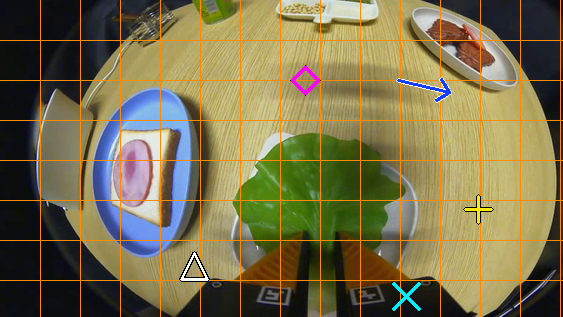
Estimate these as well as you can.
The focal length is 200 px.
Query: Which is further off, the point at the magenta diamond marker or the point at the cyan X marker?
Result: The point at the magenta diamond marker
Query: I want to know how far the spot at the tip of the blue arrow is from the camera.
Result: 6.0 in
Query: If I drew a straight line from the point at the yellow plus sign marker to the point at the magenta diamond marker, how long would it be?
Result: 9.3 in
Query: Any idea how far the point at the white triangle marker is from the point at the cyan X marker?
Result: 7.6 in
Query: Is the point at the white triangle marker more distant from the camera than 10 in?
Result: Nope
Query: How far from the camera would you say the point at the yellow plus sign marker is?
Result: 4.6 in
